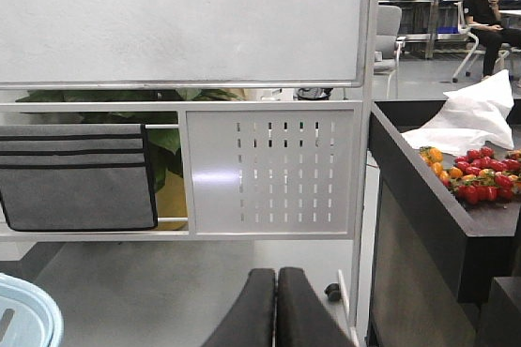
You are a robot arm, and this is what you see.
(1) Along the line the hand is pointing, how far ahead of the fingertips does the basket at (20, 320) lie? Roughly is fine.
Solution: 22 centimeters
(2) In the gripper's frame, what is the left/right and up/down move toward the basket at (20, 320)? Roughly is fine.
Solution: 21 centimeters left / 17 centimeters down
